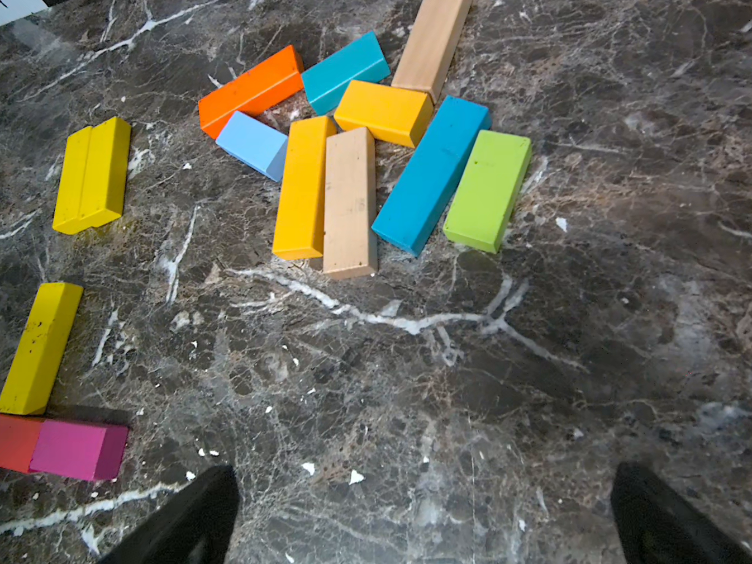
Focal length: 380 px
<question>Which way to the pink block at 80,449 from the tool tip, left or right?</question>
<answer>Left</answer>
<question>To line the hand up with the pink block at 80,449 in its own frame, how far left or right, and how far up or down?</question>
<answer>Left by 21.4 cm and down by 11.3 cm</answer>
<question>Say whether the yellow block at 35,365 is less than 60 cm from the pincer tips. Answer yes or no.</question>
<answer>Yes</answer>
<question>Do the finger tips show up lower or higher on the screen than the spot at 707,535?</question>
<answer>Higher</answer>
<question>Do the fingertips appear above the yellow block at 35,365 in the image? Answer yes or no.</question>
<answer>No</answer>
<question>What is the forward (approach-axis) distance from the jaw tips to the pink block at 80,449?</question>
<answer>9.9 cm</answer>
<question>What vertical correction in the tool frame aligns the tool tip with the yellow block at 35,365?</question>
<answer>Down by 9.2 cm</answer>
